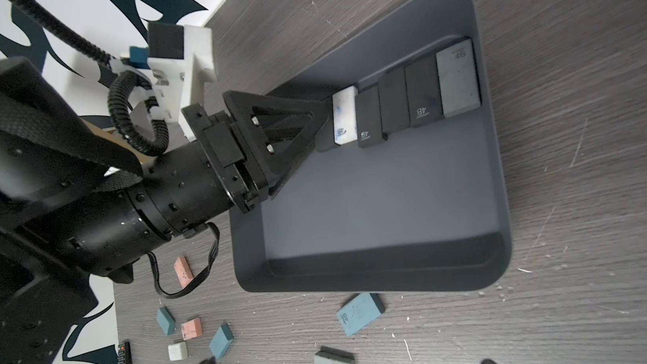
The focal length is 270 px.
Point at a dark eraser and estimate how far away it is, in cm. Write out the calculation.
Location: (422, 78)
Edges: (420, 59), (427, 123)
Size in the image = √((427 − 420)² + (123 − 59)²) = 64 px
Actual size ≈ 4.9 cm
Distance = focal length × actual size / size in the image = 270 × 4.9 / 64 = 20.7 cm
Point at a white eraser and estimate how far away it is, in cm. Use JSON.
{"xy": [345, 123], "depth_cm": 25.0}
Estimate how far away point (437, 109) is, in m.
0.20
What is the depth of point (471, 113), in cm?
19.9
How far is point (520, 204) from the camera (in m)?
0.18
